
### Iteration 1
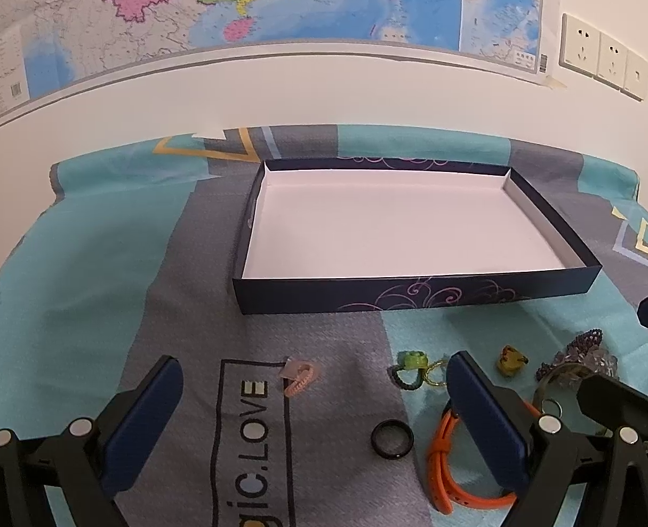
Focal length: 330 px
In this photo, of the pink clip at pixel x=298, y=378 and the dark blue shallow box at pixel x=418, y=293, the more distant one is the dark blue shallow box.
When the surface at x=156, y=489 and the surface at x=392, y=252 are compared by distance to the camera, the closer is the surface at x=156, y=489.
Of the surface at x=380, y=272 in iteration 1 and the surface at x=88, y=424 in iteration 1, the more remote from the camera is the surface at x=380, y=272 in iteration 1.

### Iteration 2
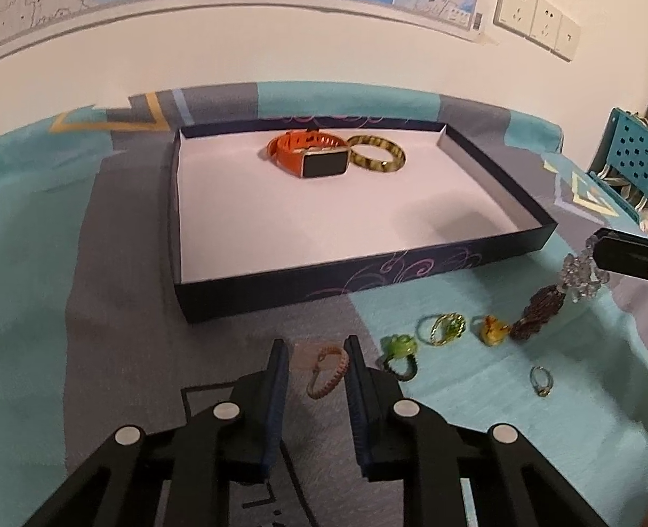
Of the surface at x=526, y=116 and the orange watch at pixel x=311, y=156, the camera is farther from the surface at x=526, y=116.
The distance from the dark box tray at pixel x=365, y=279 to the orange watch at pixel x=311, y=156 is 12.0 cm.

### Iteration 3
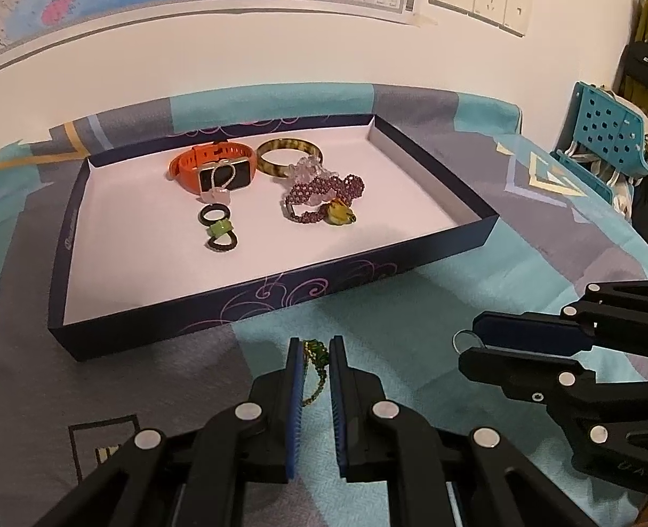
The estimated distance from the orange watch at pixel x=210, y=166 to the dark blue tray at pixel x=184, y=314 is 12.8 cm.
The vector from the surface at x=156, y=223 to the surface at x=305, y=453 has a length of 18.4 cm.
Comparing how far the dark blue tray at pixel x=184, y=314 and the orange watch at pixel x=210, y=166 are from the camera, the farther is the orange watch.

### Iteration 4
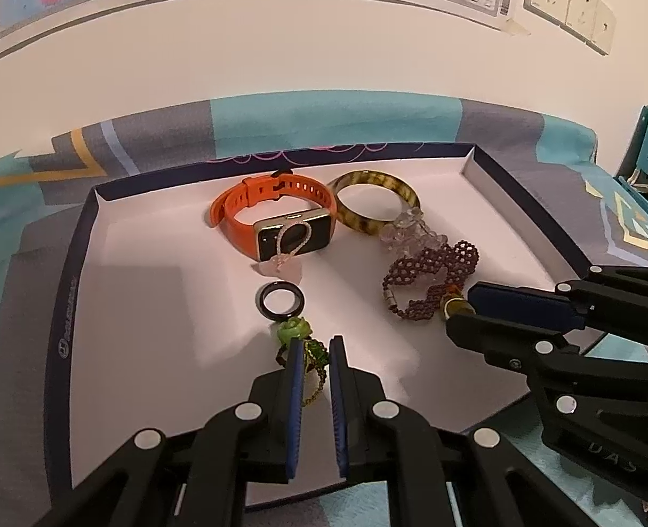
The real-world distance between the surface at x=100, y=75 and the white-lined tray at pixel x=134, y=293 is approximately 18.6 cm.
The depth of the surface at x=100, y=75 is 18.4 cm.
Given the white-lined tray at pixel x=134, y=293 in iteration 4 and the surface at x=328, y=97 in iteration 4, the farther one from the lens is the surface at x=328, y=97 in iteration 4.
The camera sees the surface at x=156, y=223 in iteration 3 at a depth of 21.6 cm.
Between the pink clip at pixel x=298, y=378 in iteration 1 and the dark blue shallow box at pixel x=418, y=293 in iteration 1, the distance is 9.4 cm.
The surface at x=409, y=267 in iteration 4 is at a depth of 17.1 cm.
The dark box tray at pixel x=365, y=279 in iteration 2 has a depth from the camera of 18.7 cm.
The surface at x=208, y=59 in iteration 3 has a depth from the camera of 29.1 cm.
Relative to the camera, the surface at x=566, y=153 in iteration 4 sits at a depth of 40.3 cm.
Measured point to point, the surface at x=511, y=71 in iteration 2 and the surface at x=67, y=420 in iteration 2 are 67.1 cm apart.
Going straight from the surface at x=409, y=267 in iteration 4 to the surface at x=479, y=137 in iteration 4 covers 26.2 cm.
